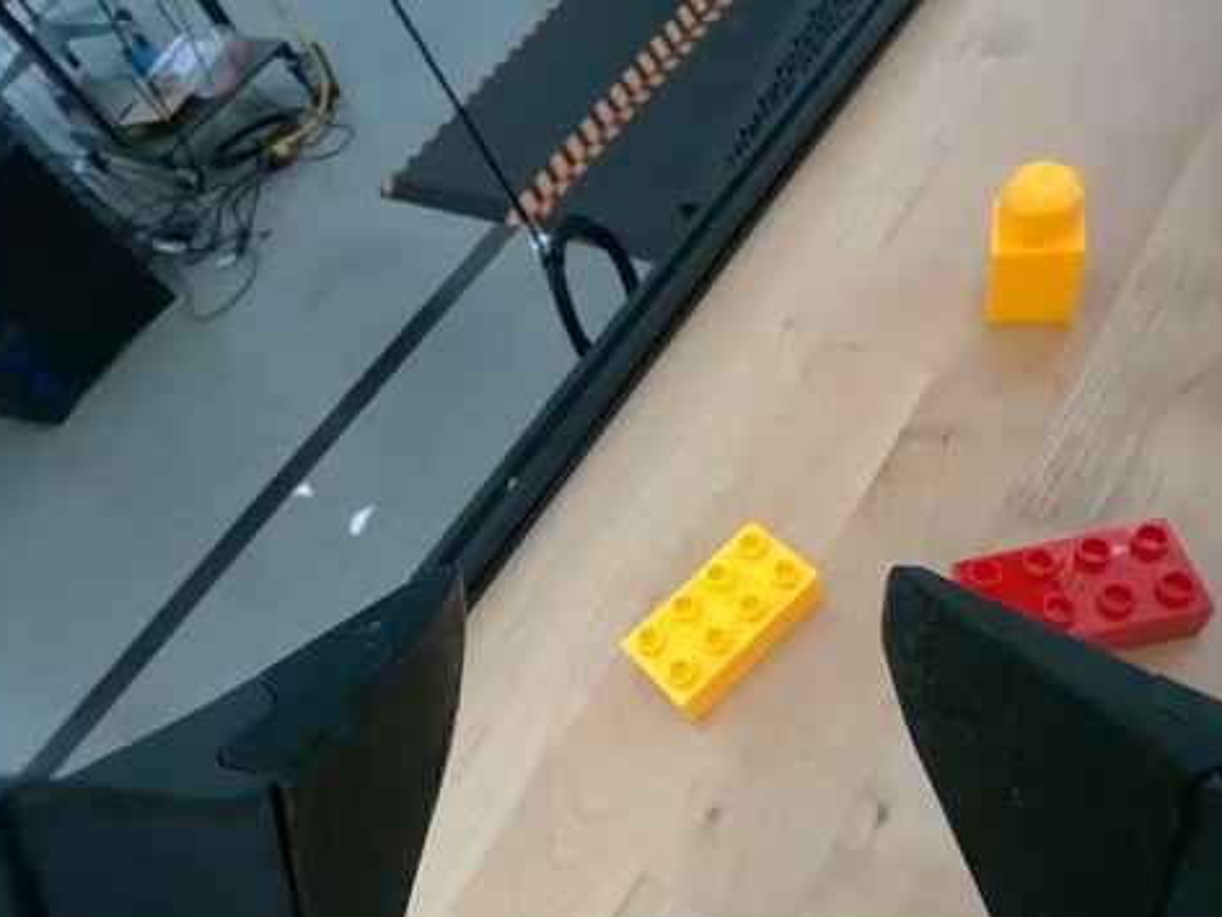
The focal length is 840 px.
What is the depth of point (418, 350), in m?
1.722
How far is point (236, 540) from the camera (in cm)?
159.4
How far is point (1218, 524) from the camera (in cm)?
26.4
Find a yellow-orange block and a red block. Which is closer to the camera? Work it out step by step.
Yellow-orange block: at (1039, 229), depth ~ 29.2 cm
Red block: at (1109, 584), depth ~ 24.5 cm
Comparison: 24.5 < 29.2
Closer to the camera: red block
